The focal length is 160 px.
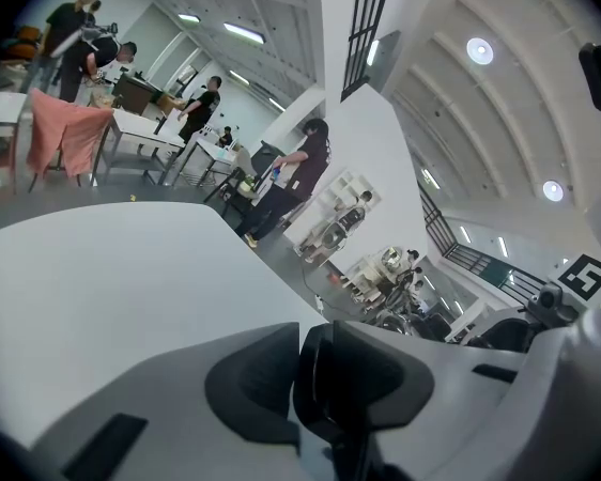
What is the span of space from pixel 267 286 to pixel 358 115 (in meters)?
4.23

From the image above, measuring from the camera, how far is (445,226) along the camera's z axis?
4.76 meters

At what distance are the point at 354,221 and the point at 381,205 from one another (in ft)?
2.76

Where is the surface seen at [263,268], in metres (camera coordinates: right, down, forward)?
(-0.105, 0.080, 0.454)

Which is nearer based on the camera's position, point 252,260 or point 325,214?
point 252,260

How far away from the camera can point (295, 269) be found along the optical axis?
249.6 cm

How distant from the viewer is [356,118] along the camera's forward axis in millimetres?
3067

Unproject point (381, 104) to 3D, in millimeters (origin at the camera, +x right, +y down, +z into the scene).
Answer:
(1845, -3260, 2883)

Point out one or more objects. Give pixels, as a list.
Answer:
- side handle (336, 376)

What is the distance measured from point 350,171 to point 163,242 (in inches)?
140.21

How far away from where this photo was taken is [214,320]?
0.835 feet

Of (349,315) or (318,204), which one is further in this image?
(318,204)

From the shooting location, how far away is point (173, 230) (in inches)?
12.77

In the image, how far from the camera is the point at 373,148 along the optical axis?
314.8 centimetres

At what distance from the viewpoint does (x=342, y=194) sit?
334.6cm

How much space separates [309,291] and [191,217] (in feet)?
6.88

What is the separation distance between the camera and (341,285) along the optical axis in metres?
3.49

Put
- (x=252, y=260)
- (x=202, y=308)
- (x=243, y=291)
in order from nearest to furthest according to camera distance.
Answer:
1. (x=202, y=308)
2. (x=243, y=291)
3. (x=252, y=260)
